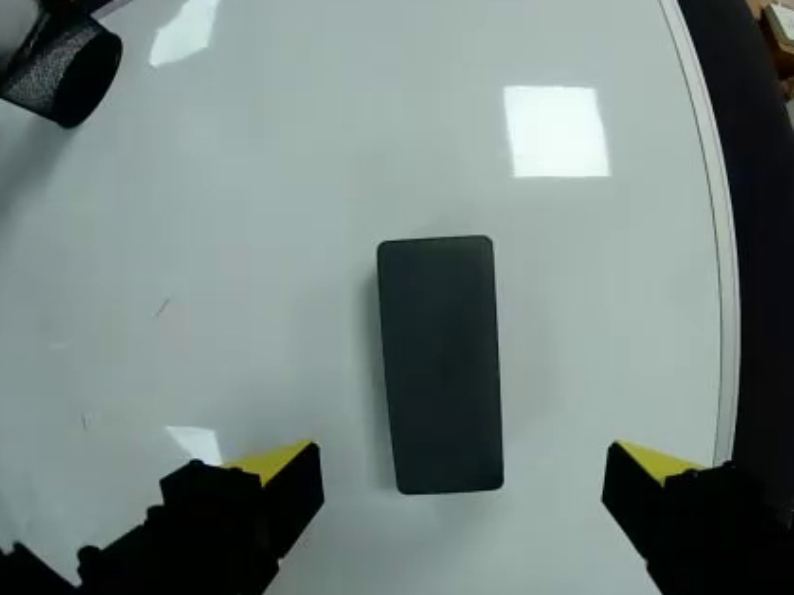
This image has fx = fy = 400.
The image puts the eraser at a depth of sixteen centimetres.
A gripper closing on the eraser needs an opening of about five centimetres.
